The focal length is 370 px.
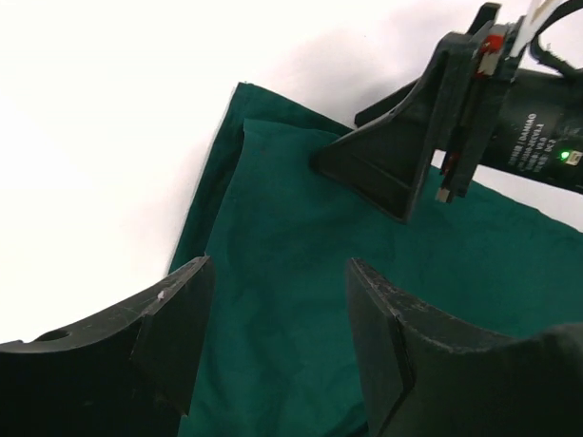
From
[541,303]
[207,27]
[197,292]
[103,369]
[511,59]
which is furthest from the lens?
[541,303]

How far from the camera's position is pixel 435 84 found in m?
0.17

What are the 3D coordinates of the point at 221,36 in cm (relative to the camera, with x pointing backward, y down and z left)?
(-27.2, -13.3, 5.1)

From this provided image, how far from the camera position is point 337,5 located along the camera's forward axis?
1.008ft

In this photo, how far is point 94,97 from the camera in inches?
9.49

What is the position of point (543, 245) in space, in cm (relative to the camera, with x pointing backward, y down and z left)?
(-37.6, 2.8, -25.8)

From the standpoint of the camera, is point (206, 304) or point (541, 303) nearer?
point (206, 304)

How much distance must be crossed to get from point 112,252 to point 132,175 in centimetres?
5.2

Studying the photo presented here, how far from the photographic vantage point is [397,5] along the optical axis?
329 mm

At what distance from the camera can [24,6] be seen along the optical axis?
230 mm

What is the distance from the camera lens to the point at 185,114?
26.1 centimetres

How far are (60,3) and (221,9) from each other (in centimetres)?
10.3

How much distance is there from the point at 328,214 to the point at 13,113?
0.713ft

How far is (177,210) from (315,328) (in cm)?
13.6

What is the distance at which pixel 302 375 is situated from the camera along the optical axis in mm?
279

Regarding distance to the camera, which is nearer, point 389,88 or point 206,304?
point 206,304

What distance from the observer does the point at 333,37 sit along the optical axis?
30.4 centimetres

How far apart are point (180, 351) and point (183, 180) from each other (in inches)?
6.80

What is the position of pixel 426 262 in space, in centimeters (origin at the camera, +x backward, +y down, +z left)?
(-32.7, 3.9, -11.9)

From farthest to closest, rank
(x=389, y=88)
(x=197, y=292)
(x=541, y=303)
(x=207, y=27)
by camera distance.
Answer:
(x=541, y=303) > (x=389, y=88) > (x=207, y=27) > (x=197, y=292)

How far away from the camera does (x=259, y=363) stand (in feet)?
0.89

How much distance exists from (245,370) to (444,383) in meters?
0.24
